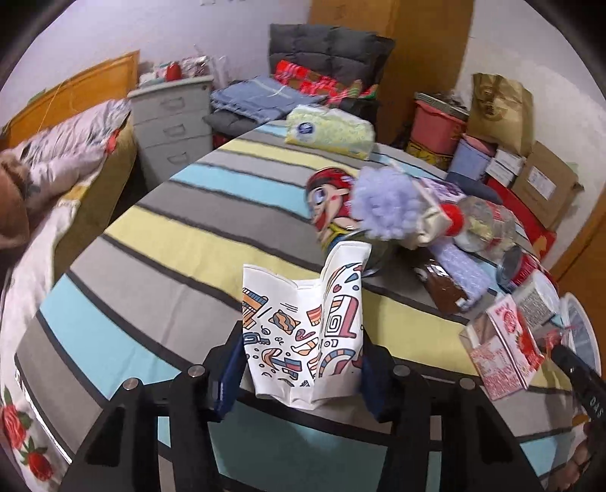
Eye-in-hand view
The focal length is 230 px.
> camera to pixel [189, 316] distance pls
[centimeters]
Roughly 13 centimeters from the viewpoint.
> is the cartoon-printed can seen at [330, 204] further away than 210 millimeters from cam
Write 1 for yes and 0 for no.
0
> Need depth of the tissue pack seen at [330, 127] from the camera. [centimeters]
I'd estimate 29 centimeters.
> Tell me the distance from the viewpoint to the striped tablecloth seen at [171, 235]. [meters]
Roughly 0.17 meters.
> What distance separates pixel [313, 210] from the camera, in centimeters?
I'd say 17 centimeters.
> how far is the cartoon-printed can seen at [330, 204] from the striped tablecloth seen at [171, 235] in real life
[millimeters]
That's roughly 130 millimeters.
